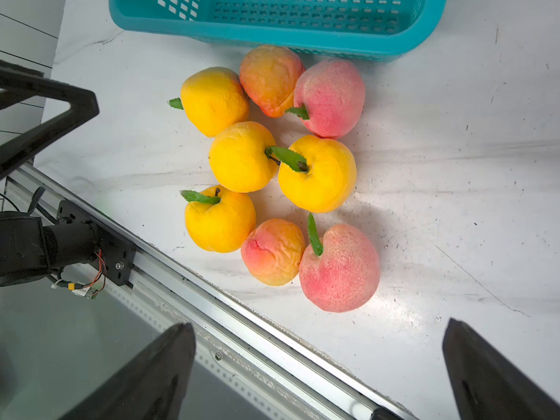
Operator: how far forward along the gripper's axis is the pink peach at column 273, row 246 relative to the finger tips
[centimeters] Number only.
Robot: 15.2
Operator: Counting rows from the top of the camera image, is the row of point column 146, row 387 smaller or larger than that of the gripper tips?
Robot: larger
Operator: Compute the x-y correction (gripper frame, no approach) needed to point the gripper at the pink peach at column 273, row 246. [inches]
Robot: 1.8 to the left, 3.2 down
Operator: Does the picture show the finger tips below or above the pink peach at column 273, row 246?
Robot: below
